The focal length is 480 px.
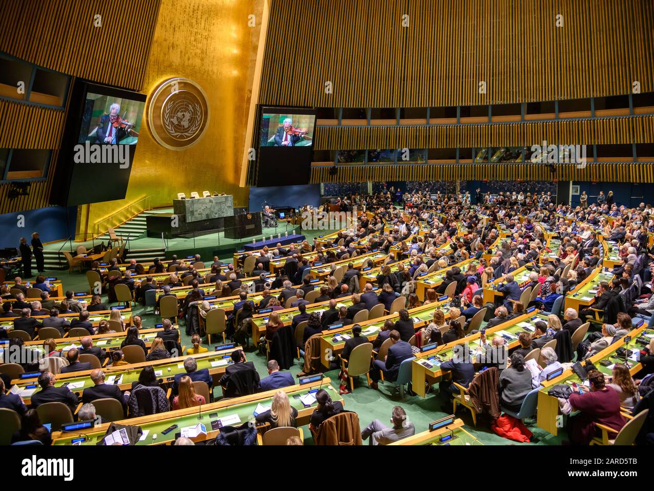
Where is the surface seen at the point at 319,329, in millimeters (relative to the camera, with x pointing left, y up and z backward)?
(126, -1484, -8399)

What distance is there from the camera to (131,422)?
5.13m

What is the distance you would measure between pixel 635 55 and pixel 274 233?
60.9ft

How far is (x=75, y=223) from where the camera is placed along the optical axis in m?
19.4

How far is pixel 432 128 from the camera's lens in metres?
27.5

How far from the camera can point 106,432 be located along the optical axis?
4.94 meters

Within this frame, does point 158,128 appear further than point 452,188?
No

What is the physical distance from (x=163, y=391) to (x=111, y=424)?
3.38ft

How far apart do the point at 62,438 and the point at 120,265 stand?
11.3 metres

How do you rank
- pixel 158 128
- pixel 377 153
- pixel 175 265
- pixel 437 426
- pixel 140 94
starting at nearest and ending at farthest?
pixel 437 426
pixel 175 265
pixel 140 94
pixel 158 128
pixel 377 153

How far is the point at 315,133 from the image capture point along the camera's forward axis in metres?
27.4

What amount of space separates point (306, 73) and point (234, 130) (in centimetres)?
508

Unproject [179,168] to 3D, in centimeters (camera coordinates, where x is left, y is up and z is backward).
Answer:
(714, 373, -2310)

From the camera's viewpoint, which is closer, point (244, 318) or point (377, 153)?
point (244, 318)

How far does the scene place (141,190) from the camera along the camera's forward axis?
2171 cm

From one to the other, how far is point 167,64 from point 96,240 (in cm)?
845

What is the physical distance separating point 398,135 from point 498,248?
1474 cm

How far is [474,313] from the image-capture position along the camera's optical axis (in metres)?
9.04

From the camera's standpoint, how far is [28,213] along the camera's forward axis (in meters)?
17.3

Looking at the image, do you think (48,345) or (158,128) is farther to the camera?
(158,128)

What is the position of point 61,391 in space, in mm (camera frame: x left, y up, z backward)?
(3157, -1731, -5699)

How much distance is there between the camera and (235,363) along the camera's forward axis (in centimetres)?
669

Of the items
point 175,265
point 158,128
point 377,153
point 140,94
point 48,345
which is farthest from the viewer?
point 377,153
